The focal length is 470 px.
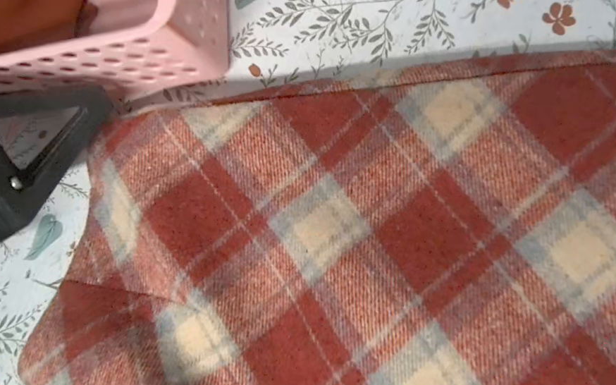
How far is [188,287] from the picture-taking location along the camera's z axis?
12.28 inches

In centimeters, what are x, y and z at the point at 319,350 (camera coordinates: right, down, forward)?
(0.8, 8.3, 27.7)

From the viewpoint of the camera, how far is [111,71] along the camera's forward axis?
0.303 meters

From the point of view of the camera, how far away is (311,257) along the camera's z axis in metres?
0.290

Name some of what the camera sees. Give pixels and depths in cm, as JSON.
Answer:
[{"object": "plaid skirt", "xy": [541, 259], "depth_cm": 24.4}]

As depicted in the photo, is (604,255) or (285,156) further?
(285,156)

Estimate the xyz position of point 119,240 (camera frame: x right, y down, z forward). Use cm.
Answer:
(-12.4, 2.8, 33.7)

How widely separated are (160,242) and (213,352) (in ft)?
0.242

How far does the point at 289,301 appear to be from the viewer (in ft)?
0.947

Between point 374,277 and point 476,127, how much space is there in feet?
0.327

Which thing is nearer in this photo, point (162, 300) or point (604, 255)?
point (604, 255)

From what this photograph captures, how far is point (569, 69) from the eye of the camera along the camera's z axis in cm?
24.2

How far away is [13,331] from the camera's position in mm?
355

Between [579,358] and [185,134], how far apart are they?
0.862 ft

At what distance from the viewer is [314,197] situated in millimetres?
294

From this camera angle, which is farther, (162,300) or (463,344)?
(162,300)

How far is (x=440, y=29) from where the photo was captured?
28.2 cm
